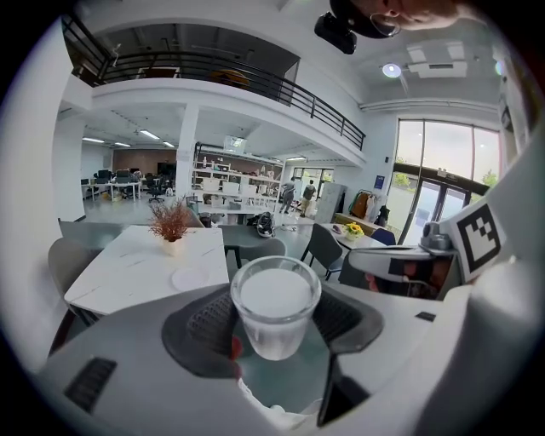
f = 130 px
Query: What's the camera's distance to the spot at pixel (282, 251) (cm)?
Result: 77.8
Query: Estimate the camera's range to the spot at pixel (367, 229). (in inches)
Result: 114.1
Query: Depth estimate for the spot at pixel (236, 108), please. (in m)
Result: 1.914
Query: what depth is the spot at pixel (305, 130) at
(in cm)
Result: 259.9
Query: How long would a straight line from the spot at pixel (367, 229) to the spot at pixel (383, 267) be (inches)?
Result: 143.4
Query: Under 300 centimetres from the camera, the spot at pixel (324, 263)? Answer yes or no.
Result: yes
